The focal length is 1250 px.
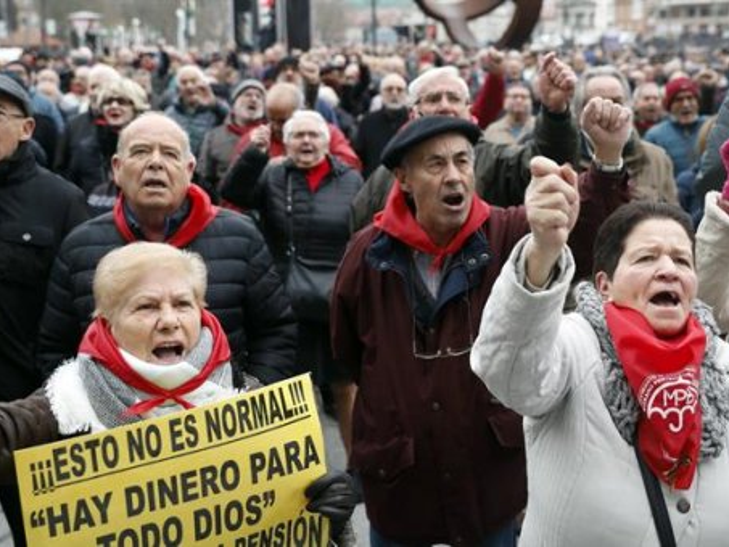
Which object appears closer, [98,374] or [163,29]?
[98,374]

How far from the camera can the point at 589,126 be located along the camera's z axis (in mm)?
3247

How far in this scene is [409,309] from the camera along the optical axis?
3558 millimetres

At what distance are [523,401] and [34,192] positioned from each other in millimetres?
2257

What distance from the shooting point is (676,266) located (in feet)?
8.83

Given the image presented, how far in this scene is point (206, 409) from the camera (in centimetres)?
288

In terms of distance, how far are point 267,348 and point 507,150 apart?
1470 mm

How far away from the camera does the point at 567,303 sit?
4.40m

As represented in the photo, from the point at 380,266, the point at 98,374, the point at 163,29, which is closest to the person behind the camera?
the point at 98,374

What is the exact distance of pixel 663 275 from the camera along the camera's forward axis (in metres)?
2.66

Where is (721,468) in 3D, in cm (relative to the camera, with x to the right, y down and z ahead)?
(75, 41, 259)

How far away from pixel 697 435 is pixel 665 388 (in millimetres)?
123

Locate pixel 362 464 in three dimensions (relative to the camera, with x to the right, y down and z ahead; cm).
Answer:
(0, 56, 363)

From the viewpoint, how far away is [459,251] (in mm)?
3547

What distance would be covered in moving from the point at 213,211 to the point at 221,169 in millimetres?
4065

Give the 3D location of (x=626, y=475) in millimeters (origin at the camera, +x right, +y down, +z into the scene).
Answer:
(544, 419, 2563)

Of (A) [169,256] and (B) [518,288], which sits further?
(A) [169,256]

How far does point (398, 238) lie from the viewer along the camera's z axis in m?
3.58

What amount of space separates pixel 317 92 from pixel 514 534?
7.93 metres

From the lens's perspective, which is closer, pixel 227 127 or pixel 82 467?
pixel 82 467

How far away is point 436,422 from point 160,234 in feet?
3.43

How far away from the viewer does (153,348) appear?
2.93 meters

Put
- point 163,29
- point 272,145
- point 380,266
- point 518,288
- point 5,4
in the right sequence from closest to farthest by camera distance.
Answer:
point 518,288
point 380,266
point 272,145
point 5,4
point 163,29
